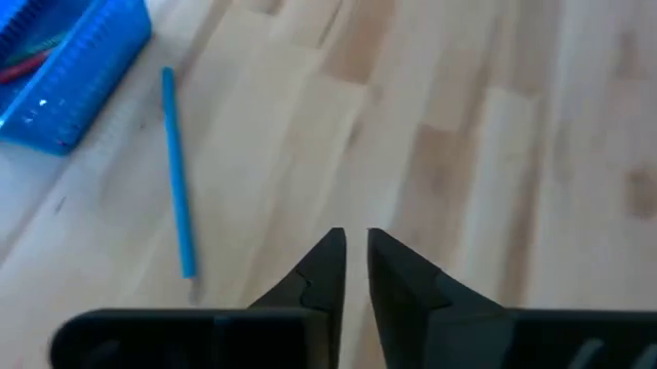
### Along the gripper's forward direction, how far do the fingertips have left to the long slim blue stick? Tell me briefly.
About 12.0 cm, forward only.

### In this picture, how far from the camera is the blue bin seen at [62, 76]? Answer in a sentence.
The blue bin sits about 20.5 cm away.

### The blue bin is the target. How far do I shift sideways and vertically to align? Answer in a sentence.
Translate 17.8 cm left and 5.0 cm up.

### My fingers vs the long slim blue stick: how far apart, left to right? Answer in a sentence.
I'd say 11.5 cm left.

